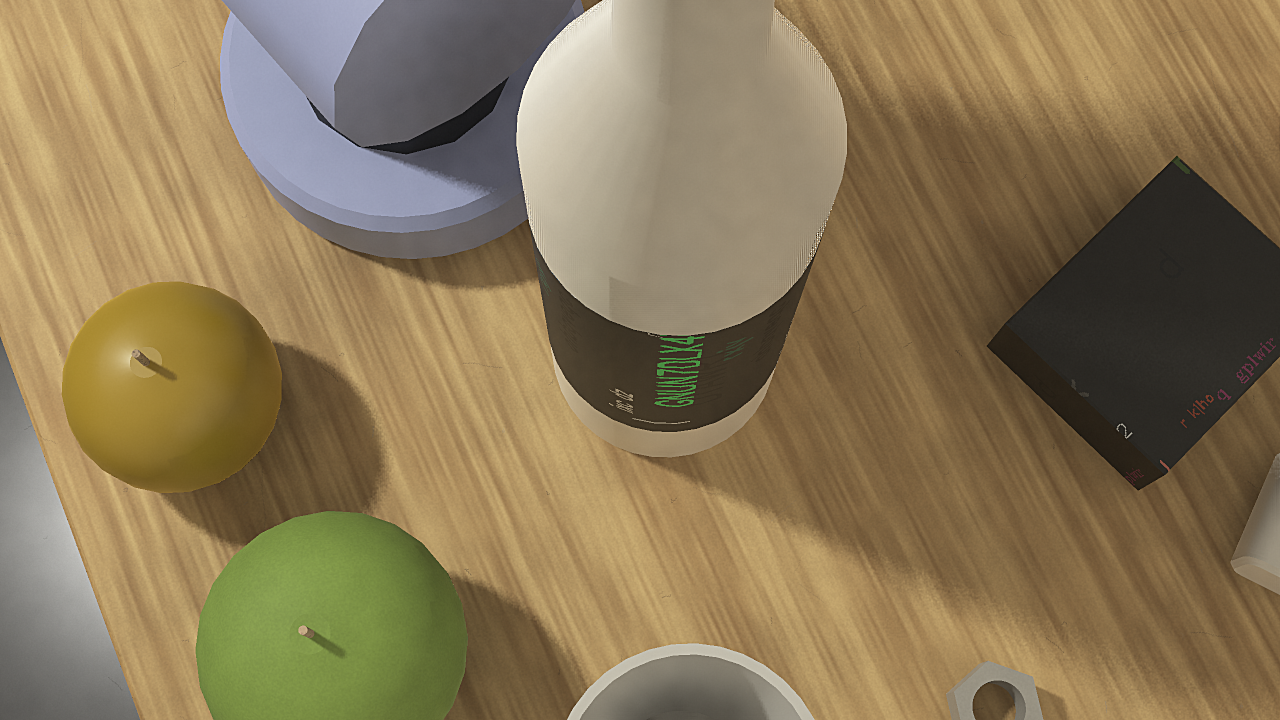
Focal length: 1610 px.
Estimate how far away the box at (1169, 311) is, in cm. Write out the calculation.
True span ≈ 8.9 cm
Edges: (1064, 420), (1254, 225)
Apparent span = √((1254 − 1064)² + (420 − 225)²) = 272 px
Depth = focal length × true span ÷ apparent span = 1610 × 8.9 ÷ 272 = 52.7 cm
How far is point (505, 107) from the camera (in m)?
0.534
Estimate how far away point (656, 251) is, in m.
0.350
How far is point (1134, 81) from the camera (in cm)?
57.6
